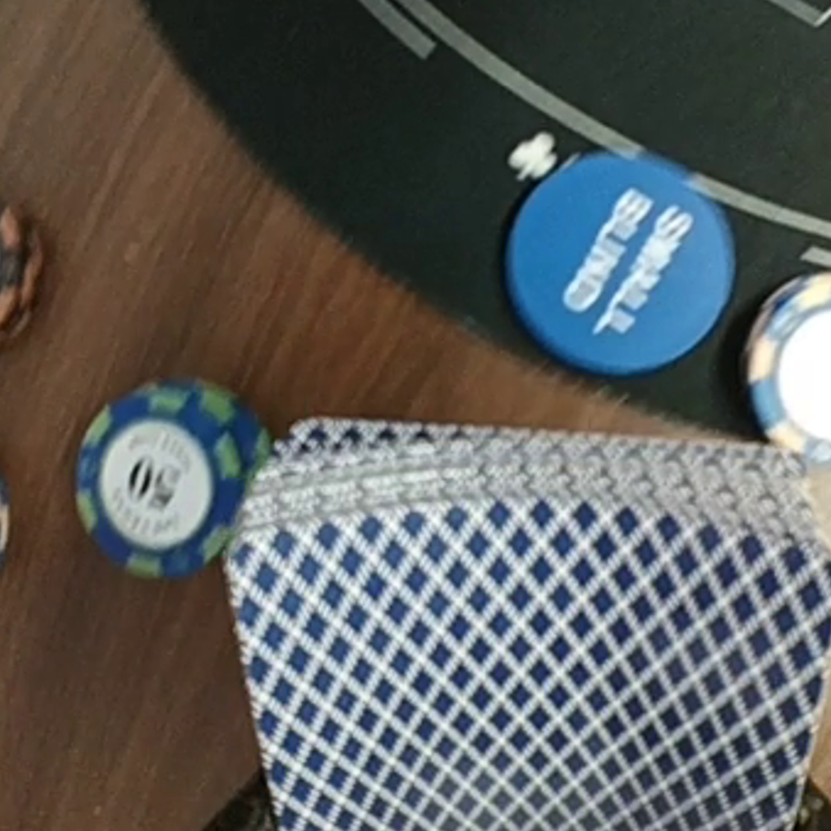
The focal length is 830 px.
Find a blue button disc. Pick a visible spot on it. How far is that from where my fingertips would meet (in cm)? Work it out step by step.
Where the fingertips would meet: pixel (531, 812), depth: about 9.3 cm
Blue button disc: pixel (616, 251), depth: about 17.7 cm
Ahead = object depth - fingertip depth = 17.7 - 9.3 = 8.4 cm
Right of the fingertips: about 1.9 cm
Down from the fingertips: about -8.2 cm
Distance = sqrt(ahead^2 + right^2 + down^2) = sqrt(8.4^2 + 1.9^2 + (-8.2)^2) = 11.9 cm
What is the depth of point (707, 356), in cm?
18.1
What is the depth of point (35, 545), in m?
0.180
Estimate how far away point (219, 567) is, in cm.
18.1
